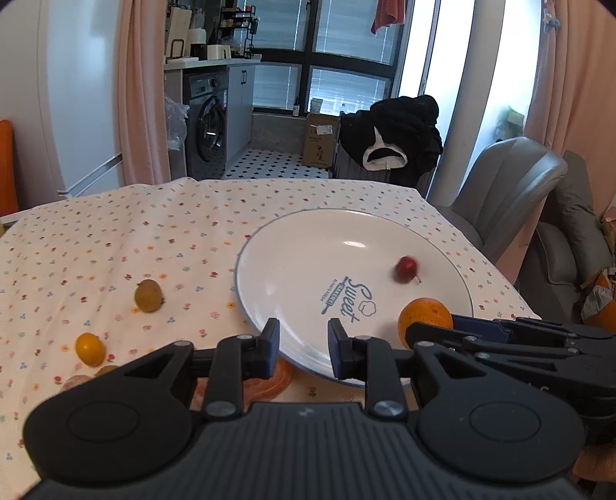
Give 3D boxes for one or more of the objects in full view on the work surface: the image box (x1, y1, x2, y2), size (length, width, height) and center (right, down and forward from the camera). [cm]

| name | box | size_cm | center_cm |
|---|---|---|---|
| green brown fruit | [134, 279, 163, 313] | [2.1, 2.1, 2.0] | [-13.3, 4.0, 21.3] |

